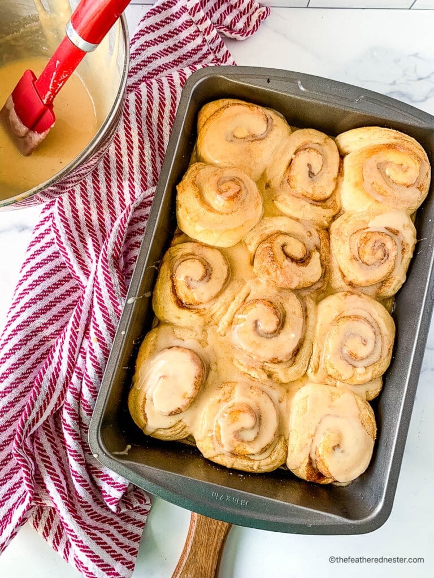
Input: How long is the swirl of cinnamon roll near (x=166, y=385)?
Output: around 0.092 m
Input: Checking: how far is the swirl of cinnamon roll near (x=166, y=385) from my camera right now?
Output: Estimated at 0.659 m.
